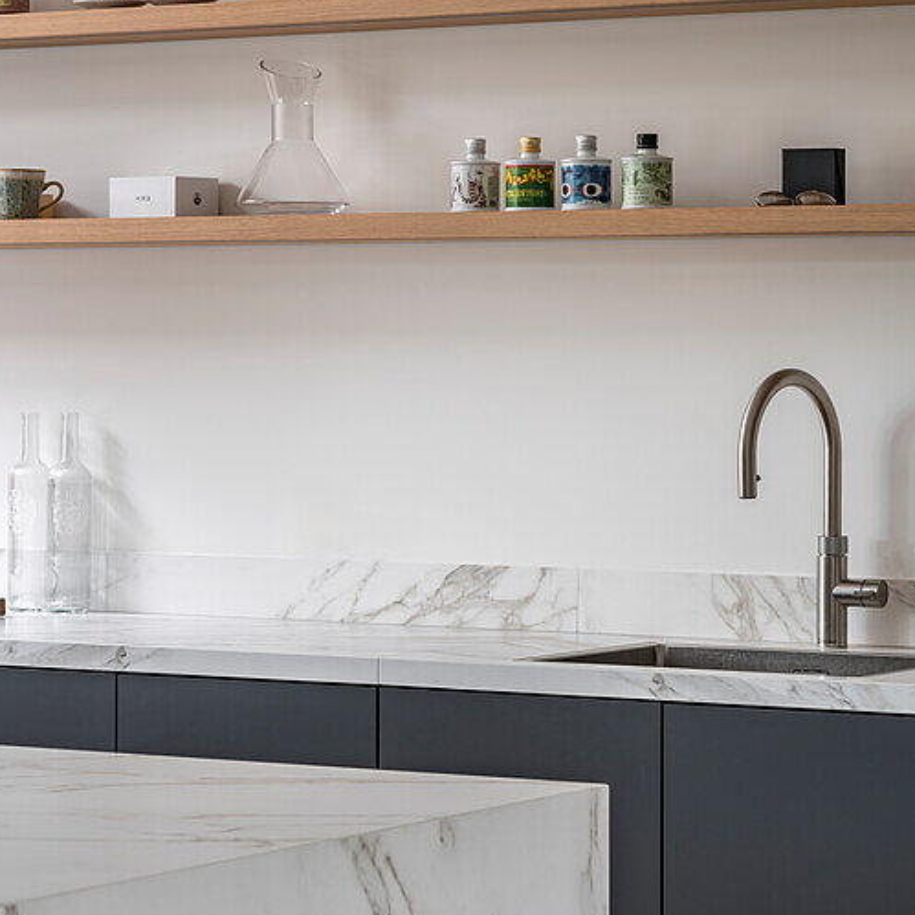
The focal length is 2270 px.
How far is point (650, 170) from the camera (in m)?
3.59
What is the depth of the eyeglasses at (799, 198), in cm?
352.7
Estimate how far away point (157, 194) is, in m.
3.94
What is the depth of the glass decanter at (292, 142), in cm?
389.1
